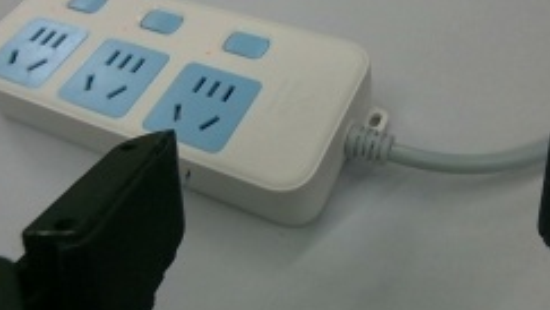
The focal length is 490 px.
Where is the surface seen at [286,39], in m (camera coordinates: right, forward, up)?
(0.005, 0.196, 0.046)

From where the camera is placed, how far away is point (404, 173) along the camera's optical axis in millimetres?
193

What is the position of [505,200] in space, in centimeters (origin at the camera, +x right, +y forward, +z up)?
(8.7, 17.9, -1.7)

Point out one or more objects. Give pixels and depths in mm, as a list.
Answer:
- white power strip (173, 105): 186 mm

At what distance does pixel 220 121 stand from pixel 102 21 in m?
0.083

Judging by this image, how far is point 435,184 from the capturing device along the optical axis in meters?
0.188

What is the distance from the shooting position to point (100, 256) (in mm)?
71

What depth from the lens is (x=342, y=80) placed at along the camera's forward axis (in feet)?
0.596

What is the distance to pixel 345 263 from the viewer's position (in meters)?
0.177

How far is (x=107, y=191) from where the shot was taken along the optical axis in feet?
0.259

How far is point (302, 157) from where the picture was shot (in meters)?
0.168

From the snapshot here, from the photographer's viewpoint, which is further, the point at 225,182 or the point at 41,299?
the point at 225,182

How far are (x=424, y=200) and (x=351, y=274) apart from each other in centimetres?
4.0

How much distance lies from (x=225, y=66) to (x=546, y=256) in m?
0.137

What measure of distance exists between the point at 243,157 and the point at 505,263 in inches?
3.90

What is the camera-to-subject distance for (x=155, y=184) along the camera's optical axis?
8.8 cm

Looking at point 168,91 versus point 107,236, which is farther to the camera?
point 168,91

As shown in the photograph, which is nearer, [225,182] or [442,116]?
[225,182]
